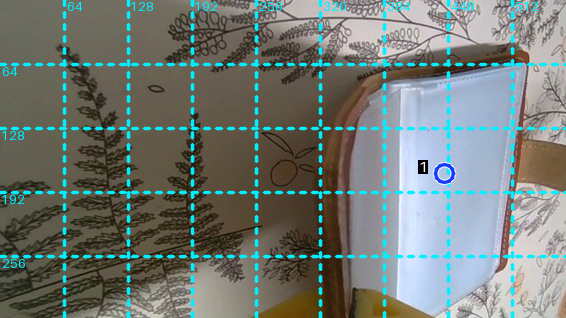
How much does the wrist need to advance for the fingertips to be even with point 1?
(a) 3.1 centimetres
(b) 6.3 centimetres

(b)

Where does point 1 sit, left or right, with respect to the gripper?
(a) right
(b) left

(a)

